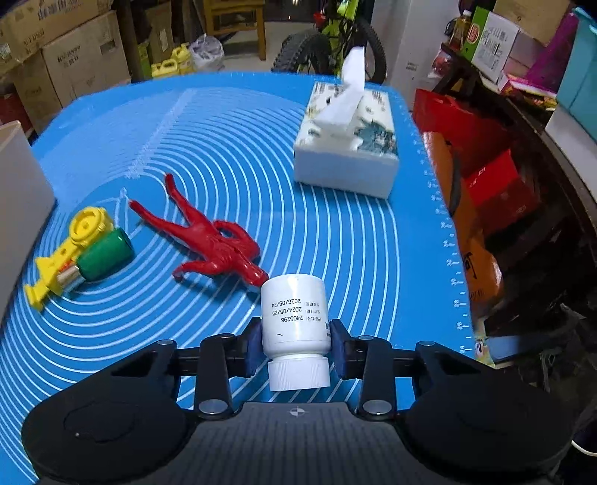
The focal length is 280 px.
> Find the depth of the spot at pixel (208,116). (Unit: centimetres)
32.1
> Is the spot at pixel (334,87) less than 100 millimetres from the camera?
No.
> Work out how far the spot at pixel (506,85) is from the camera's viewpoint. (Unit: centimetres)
45.5
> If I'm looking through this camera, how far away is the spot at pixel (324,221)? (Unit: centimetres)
24.0
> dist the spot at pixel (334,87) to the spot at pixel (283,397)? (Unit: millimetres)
309
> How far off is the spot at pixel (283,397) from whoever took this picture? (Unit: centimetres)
16.6
